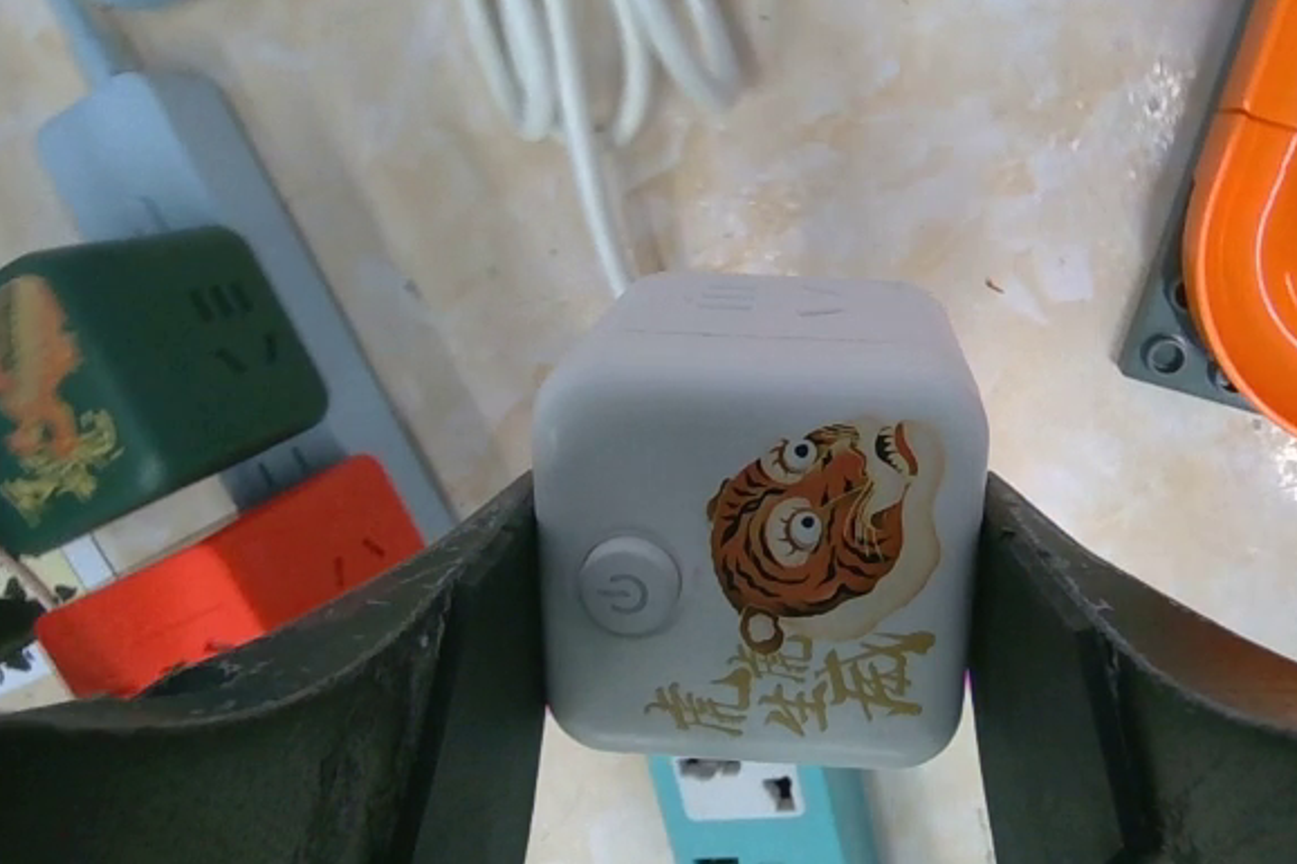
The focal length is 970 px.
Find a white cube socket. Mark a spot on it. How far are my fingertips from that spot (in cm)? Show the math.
Where the fingertips would meet: pixel (766, 488), depth ≈ 14.9 cm
White cube socket: pixel (761, 432), depth ≈ 11.5 cm
Forward = object depth − fingertip depth = 11.5 − 14.9 = -3.4 cm
Right of the fingertips ≈ 0.0 cm
Down from the fingertips ≈ -1.1 cm
Straight-line distance = √(forward² + right² + down²) = √((-3.4)² + 0.0² + (-1.1)²) = 3.6 cm
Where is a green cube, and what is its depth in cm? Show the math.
Pixel: (108, 371)
Edges: (43, 252), (165, 495)
Apparent size = √((165 − 43)² + (495 − 252)²) = 272 px
Real size ≈ 5.5 cm
Depth = focal length × real size ÷ apparent size = 970 × 5.5 ÷ 272 = 19.6 cm
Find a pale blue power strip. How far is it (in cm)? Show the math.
Pixel: (768, 820)
Edges: (665, 821), (871, 821)
Apparent size = 871 − 665 = 206 px
Real size ≈ 5.7 cm
Depth = focal length × real size ÷ apparent size = 970 × 5.7 ÷ 206 = 26.8 cm
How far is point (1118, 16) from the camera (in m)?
0.224
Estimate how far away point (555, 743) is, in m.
0.303
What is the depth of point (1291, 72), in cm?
19.5
